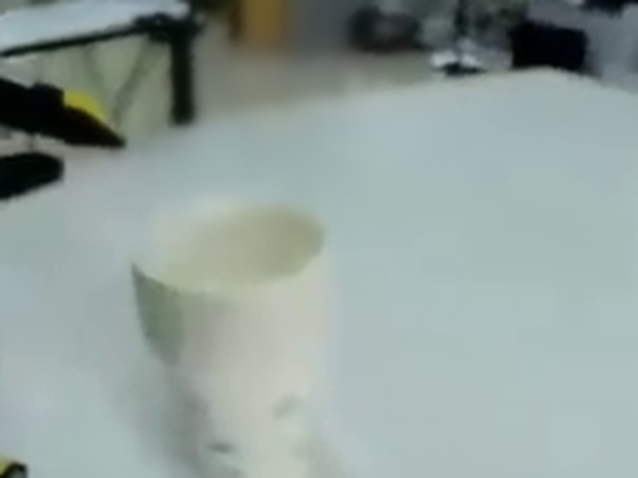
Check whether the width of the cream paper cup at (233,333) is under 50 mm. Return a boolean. false
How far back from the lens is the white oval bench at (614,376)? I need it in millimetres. 314 mm
